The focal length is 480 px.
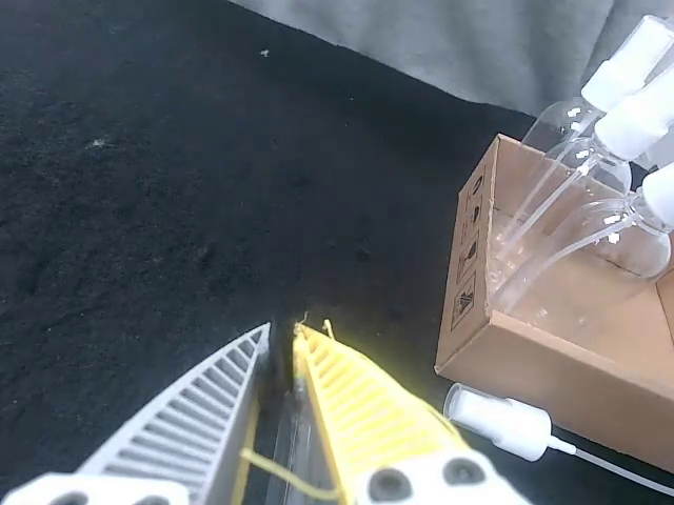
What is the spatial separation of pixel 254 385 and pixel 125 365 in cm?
10.6

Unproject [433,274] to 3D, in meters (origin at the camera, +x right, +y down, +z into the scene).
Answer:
(0.065, 0.016, 0.288)

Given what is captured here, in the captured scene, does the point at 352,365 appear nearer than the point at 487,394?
Yes

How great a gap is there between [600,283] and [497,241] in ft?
0.286

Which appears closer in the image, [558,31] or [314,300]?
[314,300]

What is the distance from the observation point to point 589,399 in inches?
8.52

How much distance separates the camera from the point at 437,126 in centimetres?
40.7

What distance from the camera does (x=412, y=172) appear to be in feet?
1.155

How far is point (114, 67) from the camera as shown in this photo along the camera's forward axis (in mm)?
331

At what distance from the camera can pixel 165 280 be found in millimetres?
234

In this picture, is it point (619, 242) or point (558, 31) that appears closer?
point (619, 242)

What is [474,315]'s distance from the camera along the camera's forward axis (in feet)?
0.714

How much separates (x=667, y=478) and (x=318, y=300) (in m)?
0.198

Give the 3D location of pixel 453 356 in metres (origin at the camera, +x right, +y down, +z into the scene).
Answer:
(0.060, 0.052, 0.226)

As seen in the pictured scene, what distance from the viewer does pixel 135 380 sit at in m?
0.199

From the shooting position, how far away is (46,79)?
0.990ft

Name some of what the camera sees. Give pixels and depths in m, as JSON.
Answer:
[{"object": "cardboard box", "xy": [495, 348], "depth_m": 0.211}]

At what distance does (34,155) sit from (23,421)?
0.148m
